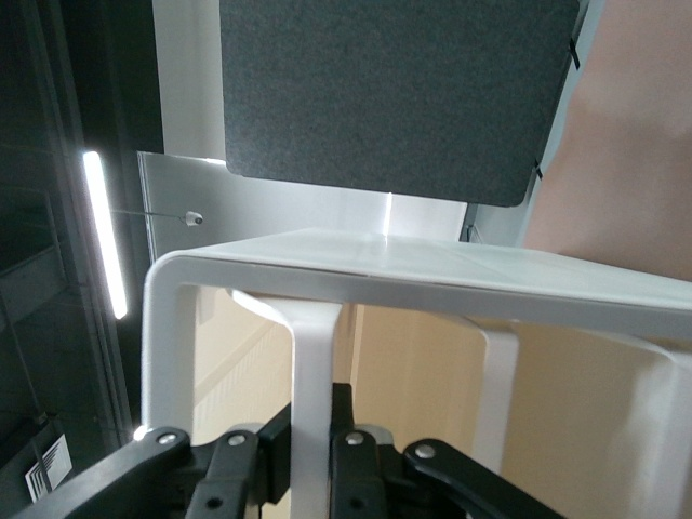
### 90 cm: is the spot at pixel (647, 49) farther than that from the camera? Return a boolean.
false

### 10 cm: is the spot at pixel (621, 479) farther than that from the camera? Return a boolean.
true

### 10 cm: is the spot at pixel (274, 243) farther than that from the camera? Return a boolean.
true

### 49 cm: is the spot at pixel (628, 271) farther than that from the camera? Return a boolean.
false

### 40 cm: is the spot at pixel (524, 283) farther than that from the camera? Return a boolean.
false

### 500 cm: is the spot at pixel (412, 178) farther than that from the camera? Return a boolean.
false

